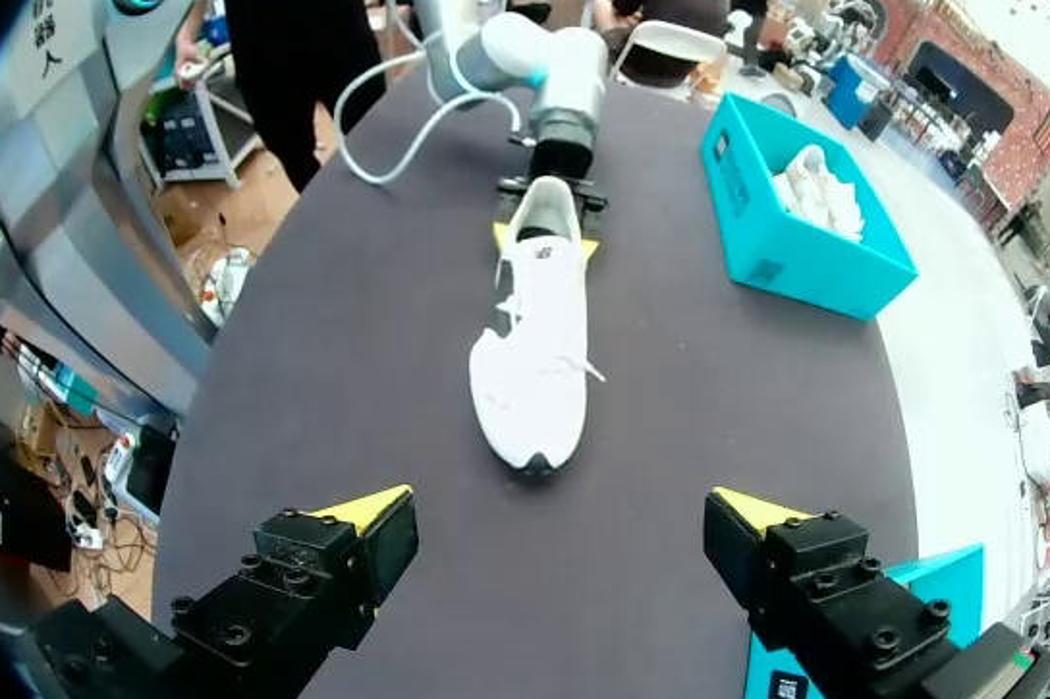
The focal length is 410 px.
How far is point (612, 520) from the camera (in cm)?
35.4
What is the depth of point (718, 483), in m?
0.39
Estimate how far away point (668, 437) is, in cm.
40.5
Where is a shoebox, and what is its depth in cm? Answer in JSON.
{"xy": [798, 259], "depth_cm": 47.3}
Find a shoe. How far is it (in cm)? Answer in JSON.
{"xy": [527, 365], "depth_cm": 34.1}
